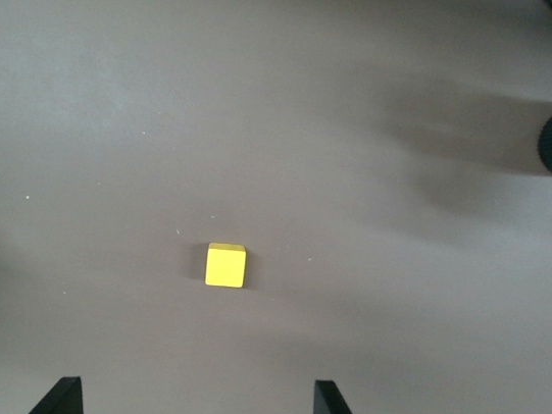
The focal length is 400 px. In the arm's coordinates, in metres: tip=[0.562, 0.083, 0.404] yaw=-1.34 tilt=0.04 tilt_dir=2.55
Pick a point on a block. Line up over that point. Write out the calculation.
Block: pixel (226, 266)
Where the gripper would land: (224, 253)
Gap right in the image ≈ 0.002 m
Gap up in the image ≈ -0.018 m
Image right, in the arm's axes = (cos(yaw), sin(yaw)) = (cos(-1.34), sin(-1.34)) = (0.229, -0.973)
Image up, in the arm's axes = (-sin(yaw), cos(yaw)) = (0.973, 0.229)
Move = gap right · image right + gap up · image up = 0.002 · (0.229, -0.973) + (-0.018) · (0.973, 0.229) = (-0.017, -0.006) m
New position = tip + move = (0.562, 0.083) + (-0.017, -0.006) = (0.545, 0.077) m
Length of the move = √((-0.017)² + (-0.006)²) = 0.018 m
Lined up already (within 0.02 m)? 0.018 < 0.02, so yes
